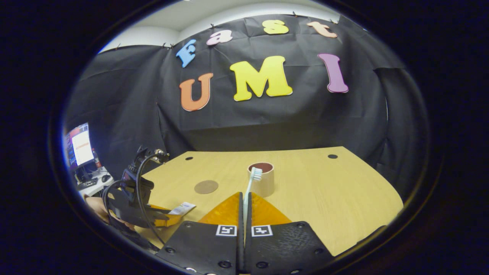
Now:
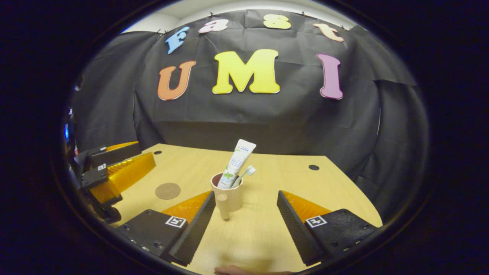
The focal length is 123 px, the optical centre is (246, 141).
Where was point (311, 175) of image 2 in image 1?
[331, 164]
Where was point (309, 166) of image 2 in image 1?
[328, 156]
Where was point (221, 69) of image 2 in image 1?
[238, 79]
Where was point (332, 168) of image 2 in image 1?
[350, 156]
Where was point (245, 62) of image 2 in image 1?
[258, 70]
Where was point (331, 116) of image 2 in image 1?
[341, 109]
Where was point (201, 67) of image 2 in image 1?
[219, 77]
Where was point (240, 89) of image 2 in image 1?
[259, 94]
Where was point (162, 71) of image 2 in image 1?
[182, 84]
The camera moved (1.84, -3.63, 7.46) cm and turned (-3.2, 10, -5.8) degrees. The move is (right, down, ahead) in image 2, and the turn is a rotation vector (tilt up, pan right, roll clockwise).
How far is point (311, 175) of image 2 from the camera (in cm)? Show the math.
Match in image 1: (331, 164)
Lens distortion: too large to triangulate
Depth ≈ 39.7 cm
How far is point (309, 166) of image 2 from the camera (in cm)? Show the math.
Match in image 1: (328, 156)
Lens distortion: too large to triangulate
Depth ≈ 46.2 cm
